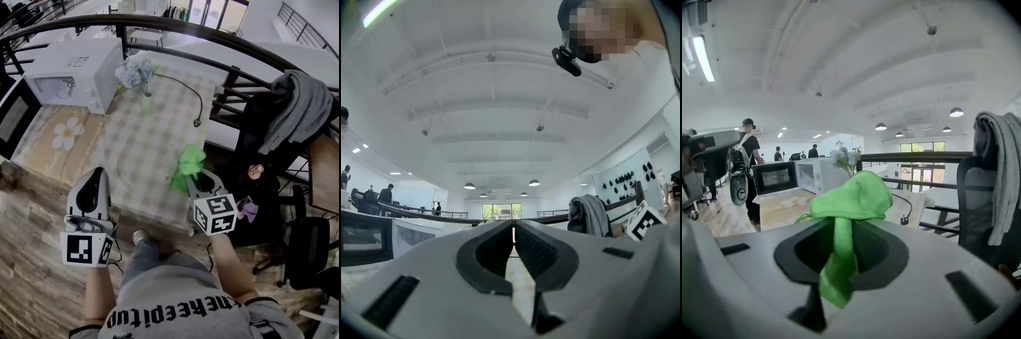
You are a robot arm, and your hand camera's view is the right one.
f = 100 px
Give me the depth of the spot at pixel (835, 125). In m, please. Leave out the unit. 4.34
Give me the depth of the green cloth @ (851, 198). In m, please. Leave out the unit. 0.11
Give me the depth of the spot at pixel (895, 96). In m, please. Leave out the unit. 3.34
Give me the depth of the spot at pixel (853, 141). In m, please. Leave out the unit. 5.96
